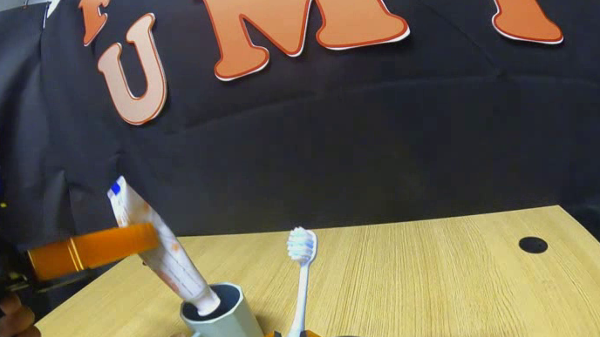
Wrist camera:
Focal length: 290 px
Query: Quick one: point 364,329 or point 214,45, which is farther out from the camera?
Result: Point 214,45.
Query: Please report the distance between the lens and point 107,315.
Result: Around 43.9 cm.
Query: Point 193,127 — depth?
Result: Around 59.6 cm.
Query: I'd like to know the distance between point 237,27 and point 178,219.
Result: Around 60.0 cm.
